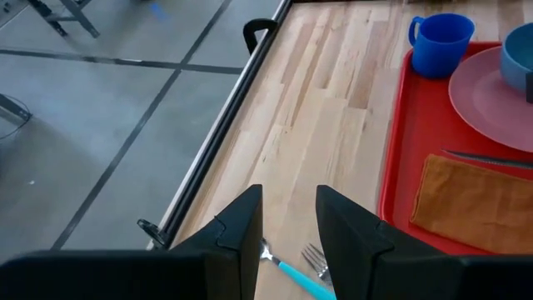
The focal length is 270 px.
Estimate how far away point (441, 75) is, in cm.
51.8
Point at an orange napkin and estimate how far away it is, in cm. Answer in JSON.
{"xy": [472, 208], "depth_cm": 39.0}
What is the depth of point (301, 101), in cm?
59.1
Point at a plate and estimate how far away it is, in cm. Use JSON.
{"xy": [491, 105], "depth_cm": 47.3}
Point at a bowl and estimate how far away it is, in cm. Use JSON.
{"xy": [517, 52], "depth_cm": 42.9}
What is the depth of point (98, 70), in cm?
254.1
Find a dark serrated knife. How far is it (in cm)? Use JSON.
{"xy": [491, 159], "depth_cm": 42.4}
